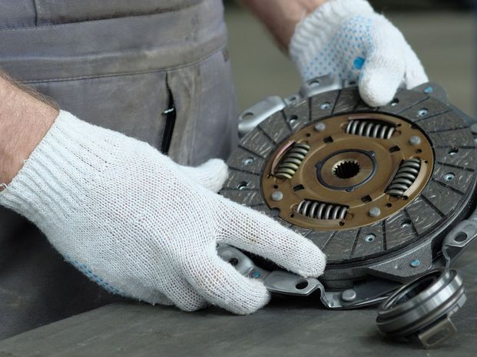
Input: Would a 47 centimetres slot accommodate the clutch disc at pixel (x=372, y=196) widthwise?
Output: Yep.
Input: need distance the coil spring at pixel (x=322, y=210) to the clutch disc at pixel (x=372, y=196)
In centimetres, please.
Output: The distance of the coil spring at pixel (x=322, y=210) from the clutch disc at pixel (x=372, y=196) is about 4.3 centimetres.
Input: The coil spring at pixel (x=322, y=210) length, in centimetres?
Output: The estimate for the length of the coil spring at pixel (x=322, y=210) is 4.1 centimetres.
